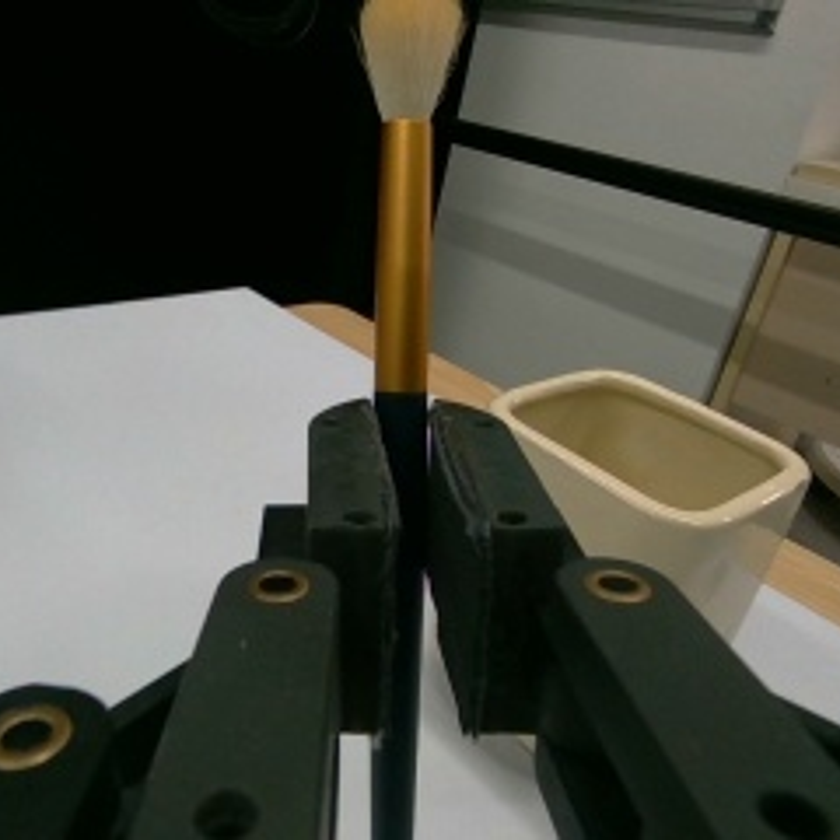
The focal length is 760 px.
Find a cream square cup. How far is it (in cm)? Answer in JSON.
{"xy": [673, 484], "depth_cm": 27.0}
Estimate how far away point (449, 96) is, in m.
1.379
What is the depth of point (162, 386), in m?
0.463
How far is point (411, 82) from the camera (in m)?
0.100
